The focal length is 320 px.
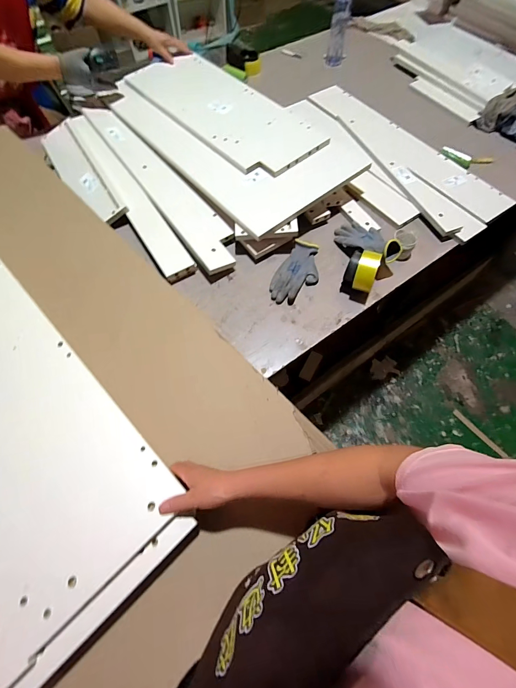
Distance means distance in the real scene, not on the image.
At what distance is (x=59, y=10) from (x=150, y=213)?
785 mm

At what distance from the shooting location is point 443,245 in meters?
0.89

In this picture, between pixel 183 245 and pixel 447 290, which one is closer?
pixel 183 245

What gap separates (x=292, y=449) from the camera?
1.972ft

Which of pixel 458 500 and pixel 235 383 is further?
pixel 235 383

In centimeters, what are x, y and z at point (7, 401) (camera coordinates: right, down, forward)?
(-43.3, 9.9, 55.3)

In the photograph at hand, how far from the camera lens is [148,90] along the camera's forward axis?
107.2 cm

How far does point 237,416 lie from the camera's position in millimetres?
628

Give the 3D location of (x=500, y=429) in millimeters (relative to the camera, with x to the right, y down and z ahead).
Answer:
(1017, 359, 1339)

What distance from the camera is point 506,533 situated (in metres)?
0.19

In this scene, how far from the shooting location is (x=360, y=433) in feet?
4.56

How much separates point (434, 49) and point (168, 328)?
1640 mm

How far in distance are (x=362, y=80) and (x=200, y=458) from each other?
1566mm

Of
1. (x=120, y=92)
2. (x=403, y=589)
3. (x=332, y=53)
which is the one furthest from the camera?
(x=332, y=53)

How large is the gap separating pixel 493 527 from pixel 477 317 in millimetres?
1743

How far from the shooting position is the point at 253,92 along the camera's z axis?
1043 millimetres

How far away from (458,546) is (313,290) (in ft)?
2.21

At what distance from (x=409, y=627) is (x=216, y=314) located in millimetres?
677

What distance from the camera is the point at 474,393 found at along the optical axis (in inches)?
56.92

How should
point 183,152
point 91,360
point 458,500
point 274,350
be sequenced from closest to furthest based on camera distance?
point 458,500
point 91,360
point 274,350
point 183,152

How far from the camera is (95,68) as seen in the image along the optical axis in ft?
3.23

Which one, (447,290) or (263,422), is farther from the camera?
(447,290)

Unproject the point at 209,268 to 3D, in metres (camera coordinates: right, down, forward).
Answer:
(-0.123, -0.191, 0.804)
